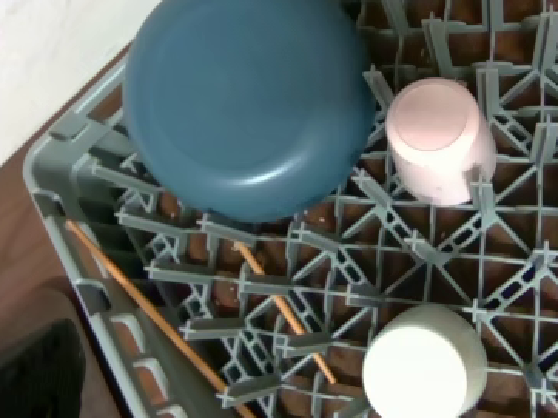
The separation between the fingertips and the white cup at column 426, row 355 measures 19.8 cm.
The gripper's remaining advance to be level with the blue bowl at column 248, row 99 is 27.0 cm.
In this image, the blue bowl at column 248, row 99 sits on the gripper's left.
